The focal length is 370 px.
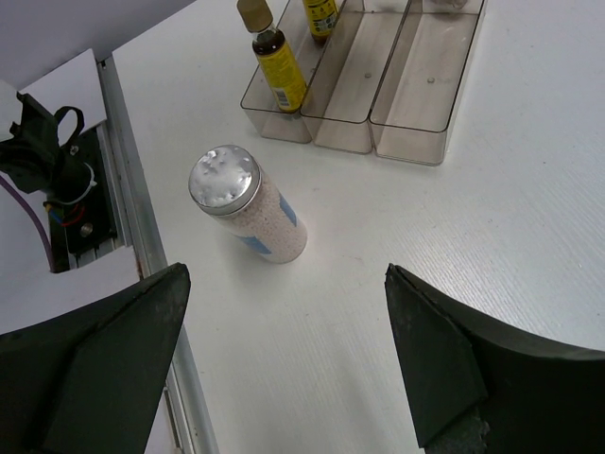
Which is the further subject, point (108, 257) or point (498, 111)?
point (108, 257)

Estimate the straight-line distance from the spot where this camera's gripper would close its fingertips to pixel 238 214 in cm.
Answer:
15.5

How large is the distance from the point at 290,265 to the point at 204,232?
0.404ft

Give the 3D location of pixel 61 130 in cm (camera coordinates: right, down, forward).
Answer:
(-39.1, -16.5, 59.4)

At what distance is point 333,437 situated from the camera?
33.6 centimetres

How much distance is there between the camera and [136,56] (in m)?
0.629

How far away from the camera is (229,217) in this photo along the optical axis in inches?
11.57

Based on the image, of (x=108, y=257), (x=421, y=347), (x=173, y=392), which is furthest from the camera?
(x=108, y=257)

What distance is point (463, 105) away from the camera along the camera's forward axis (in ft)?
1.386

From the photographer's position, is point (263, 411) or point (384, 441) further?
point (263, 411)

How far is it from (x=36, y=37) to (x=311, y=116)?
555mm

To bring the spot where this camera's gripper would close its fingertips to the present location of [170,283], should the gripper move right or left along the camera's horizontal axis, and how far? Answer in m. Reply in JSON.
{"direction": "left", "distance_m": 0.039}

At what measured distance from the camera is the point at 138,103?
58.1 cm

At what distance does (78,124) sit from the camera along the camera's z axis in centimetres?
52.6

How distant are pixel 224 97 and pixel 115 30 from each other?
0.311m

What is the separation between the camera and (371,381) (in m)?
0.344

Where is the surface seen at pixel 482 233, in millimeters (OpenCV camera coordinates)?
(178, 1, 365)

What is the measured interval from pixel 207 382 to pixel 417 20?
505 mm

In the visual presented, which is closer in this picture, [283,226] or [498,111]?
[283,226]

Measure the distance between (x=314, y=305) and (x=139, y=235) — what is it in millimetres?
261

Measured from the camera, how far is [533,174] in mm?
371

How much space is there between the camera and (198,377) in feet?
1.284

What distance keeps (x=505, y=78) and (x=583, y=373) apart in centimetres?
46.4

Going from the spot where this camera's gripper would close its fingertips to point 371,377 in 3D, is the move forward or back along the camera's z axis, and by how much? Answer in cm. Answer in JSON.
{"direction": "forward", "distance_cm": 19.5}

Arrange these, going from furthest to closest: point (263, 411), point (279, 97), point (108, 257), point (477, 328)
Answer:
point (108, 257) → point (279, 97) → point (263, 411) → point (477, 328)

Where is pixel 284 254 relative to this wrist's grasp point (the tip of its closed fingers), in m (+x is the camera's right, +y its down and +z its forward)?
(-0.013, 0.007, 0.240)

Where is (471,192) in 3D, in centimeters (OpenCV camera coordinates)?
(17.5, -4.2, 38.3)
